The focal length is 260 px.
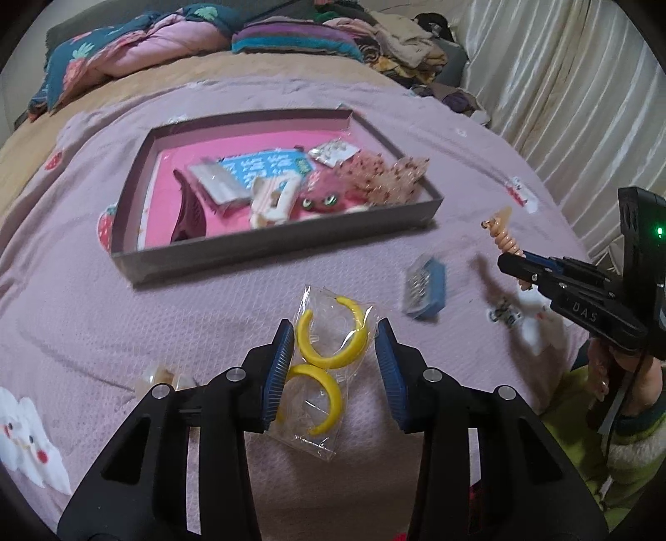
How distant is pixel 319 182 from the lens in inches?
8.79

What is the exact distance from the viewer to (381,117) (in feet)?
1.390

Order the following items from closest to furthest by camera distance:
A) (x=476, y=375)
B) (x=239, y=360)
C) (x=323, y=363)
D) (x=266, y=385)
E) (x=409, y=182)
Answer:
1. (x=266, y=385)
2. (x=323, y=363)
3. (x=239, y=360)
4. (x=476, y=375)
5. (x=409, y=182)

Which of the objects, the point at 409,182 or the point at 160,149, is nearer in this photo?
the point at 409,182

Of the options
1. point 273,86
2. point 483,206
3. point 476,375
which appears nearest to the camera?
point 476,375

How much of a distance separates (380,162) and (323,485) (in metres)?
0.300

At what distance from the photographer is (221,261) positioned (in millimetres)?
183

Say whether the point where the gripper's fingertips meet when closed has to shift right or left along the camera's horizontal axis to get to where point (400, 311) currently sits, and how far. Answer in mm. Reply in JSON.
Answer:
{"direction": "right", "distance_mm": 55}

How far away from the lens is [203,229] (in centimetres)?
19.8

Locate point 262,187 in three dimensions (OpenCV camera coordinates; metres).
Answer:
(-0.059, -0.066, 0.206)

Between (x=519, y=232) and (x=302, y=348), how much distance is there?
14.01 inches

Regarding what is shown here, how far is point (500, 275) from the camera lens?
24.2 cm

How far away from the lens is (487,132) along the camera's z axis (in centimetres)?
53.5

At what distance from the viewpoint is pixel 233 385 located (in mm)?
68

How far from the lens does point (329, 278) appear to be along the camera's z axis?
20.1 centimetres

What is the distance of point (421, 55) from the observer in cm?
118.9

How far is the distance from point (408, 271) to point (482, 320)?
3.48 inches

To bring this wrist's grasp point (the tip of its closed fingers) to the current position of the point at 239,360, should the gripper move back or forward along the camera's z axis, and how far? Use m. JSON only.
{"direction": "forward", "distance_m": 0.022}

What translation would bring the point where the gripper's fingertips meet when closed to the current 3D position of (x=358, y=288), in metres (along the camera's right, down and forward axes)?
(0.021, -0.016, 0.071)

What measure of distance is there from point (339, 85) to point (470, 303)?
0.583 metres

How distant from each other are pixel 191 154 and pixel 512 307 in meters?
0.419

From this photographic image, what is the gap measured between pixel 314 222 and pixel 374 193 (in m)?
0.085

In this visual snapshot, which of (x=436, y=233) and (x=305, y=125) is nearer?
(x=436, y=233)

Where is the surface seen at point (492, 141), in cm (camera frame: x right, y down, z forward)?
(41.0, -31.7, 50.6)

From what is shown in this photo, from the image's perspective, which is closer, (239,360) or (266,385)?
(266,385)

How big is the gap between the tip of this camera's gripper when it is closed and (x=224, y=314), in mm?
84

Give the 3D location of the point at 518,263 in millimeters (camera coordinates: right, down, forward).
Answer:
(154, -2, 171)
